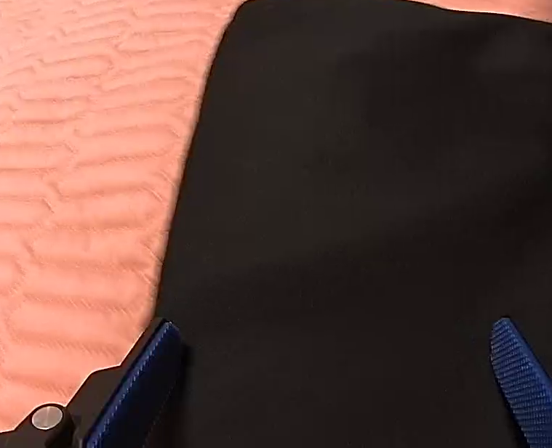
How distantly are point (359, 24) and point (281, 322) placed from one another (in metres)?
0.183

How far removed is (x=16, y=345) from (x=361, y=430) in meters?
0.167

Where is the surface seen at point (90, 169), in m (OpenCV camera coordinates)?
(-0.107, -0.030, 0.247)

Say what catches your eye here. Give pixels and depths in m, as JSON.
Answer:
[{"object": "quilted salmon bedspread", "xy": [46, 152], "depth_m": 0.262}, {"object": "folded black fabric pants", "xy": [446, 239], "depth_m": 0.166}]

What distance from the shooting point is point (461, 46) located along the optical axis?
220 millimetres

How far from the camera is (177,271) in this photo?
18.6 centimetres

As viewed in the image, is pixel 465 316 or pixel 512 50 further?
pixel 512 50

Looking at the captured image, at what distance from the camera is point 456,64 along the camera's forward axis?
0.214 meters

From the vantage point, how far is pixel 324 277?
169 millimetres

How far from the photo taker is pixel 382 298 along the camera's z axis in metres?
0.160

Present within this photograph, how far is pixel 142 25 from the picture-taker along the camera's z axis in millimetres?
324

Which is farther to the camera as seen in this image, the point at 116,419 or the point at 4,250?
the point at 4,250

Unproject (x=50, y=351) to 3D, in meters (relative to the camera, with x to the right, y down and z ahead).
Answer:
(-0.107, 0.060, 0.191)

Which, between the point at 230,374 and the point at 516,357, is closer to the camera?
the point at 516,357

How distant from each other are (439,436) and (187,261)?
119 mm

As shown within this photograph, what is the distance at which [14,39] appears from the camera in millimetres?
364

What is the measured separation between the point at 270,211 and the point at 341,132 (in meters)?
0.051

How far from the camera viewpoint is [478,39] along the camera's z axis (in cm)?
22.1
